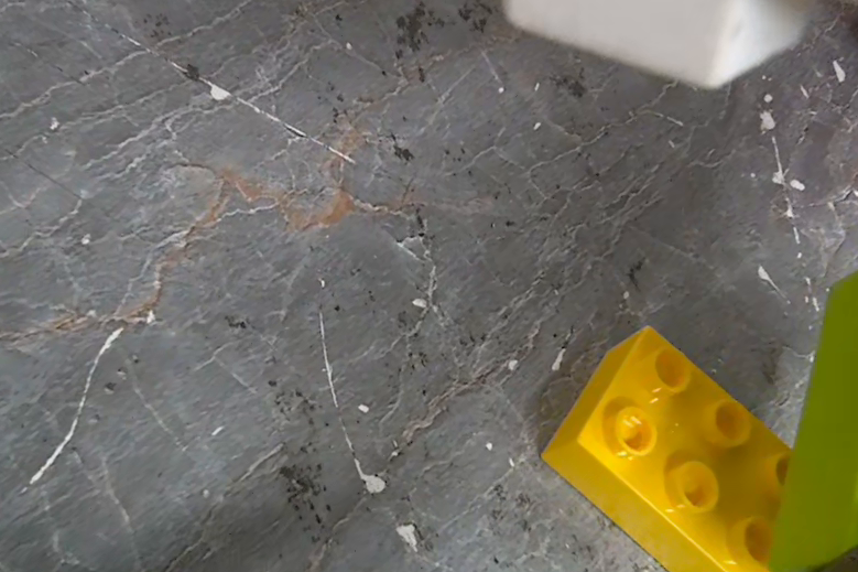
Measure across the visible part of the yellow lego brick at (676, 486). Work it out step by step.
Actual size ≈ 3.6 cm
Edges: (631, 537), (746, 409)
Apparent size = sqrt((746 - 631)^2 + (537 - 409)^2) = 172 px
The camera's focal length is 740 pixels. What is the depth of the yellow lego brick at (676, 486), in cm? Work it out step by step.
Distance = focal length * actual size / apparent size = 740 * 3.6 / 172 = 15.5 cm
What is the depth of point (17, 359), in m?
0.150
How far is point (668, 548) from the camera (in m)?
0.158
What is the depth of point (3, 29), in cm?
17.3
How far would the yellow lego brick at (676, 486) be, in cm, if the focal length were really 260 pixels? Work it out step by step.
Distance = focal length * actual size / apparent size = 260 * 3.6 / 172 = 5.4 cm
